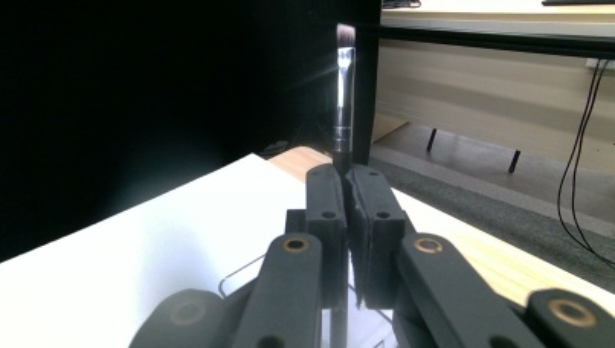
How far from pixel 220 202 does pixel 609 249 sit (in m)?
1.387

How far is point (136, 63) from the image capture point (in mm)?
661

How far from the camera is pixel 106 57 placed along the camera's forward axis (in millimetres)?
621

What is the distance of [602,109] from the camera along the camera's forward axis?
1026mm

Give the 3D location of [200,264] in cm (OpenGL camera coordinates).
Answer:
(-11.3, -9.6, -35.4)

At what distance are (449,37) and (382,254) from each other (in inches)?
38.36

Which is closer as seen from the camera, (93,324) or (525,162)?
(93,324)

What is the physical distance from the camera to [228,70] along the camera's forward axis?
0.812m

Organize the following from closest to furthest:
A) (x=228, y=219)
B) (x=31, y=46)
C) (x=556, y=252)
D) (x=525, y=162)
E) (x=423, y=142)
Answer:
(x=228, y=219), (x=31, y=46), (x=556, y=252), (x=525, y=162), (x=423, y=142)

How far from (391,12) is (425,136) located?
0.911 metres

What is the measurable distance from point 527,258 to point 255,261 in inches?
11.11

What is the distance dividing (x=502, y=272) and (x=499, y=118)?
1.121m

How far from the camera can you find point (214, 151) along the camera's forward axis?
855 millimetres

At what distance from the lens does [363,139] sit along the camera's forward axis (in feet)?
4.284

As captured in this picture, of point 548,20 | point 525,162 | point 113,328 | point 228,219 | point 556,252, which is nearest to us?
point 113,328

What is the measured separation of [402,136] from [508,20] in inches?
40.93

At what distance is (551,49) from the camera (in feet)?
2.389

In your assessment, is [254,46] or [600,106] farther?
[600,106]

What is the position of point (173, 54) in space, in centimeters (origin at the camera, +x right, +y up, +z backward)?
(-28.6, 25.5, -70.5)

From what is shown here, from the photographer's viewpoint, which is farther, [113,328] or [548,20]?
[548,20]

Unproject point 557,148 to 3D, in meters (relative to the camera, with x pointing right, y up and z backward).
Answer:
(0.893, 0.090, -1.160)

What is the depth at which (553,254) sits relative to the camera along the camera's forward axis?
1155 millimetres

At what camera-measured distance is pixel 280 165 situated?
550 mm
